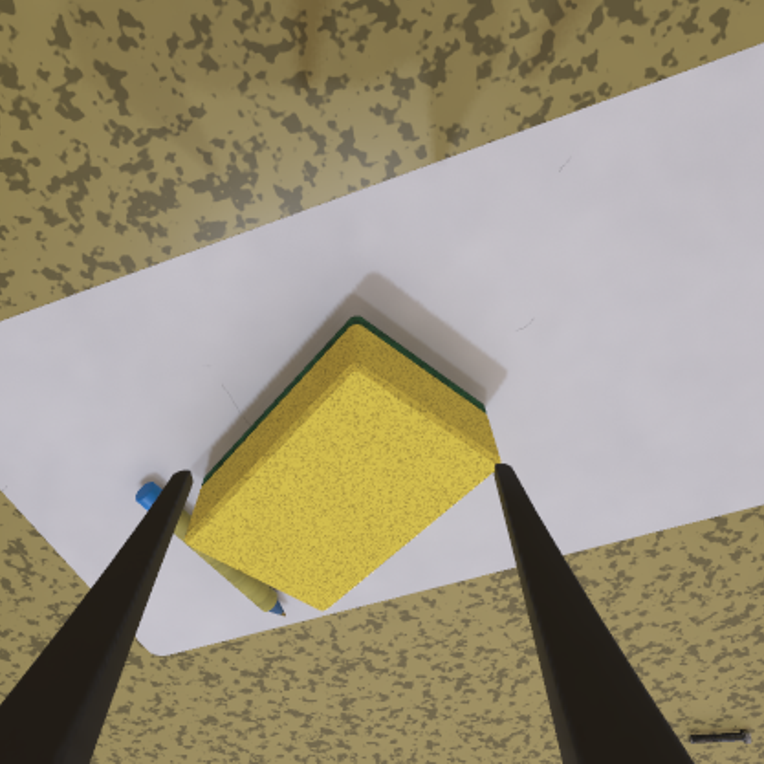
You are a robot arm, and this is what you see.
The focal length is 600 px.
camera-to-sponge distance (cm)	22.5
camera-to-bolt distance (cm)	38.8
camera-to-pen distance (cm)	29.5
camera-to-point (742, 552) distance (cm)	30.8
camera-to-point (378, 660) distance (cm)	34.7
